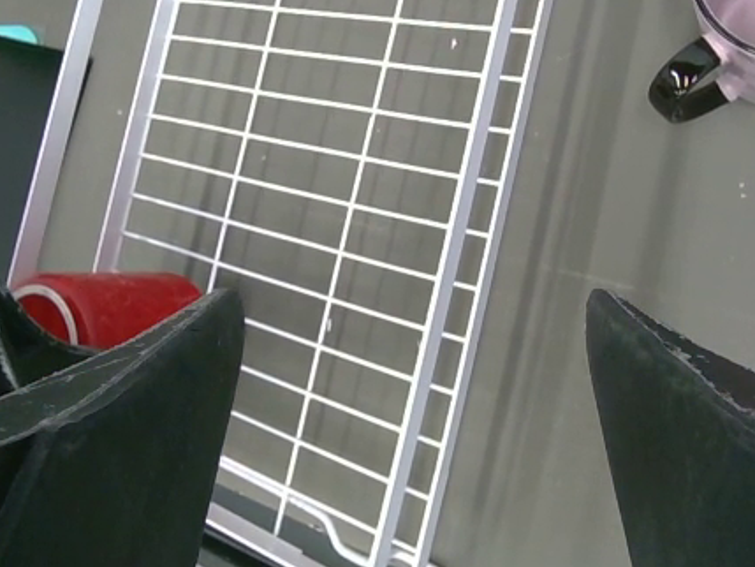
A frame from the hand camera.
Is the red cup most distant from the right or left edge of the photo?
Right.
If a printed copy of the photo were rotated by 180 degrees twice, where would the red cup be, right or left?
Left.
